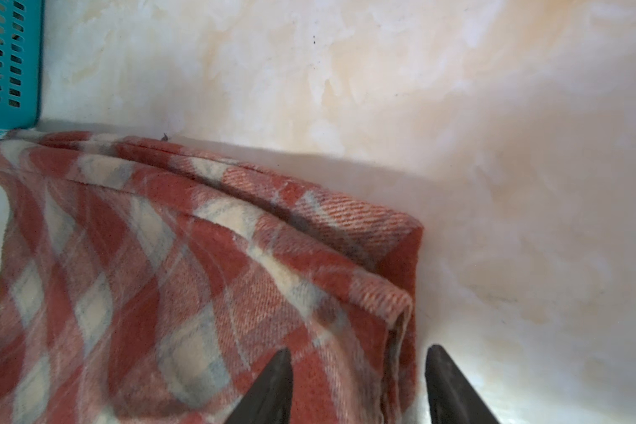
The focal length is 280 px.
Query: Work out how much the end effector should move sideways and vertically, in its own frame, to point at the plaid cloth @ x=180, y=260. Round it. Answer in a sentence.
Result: Move the gripper 11 cm to the left and 2 cm down.
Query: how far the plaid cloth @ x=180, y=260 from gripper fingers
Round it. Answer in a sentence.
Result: Distance is 14 cm.
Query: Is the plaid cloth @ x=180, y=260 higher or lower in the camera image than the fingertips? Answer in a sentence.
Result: In the camera image, the plaid cloth @ x=180, y=260 appears higher than the fingertips.
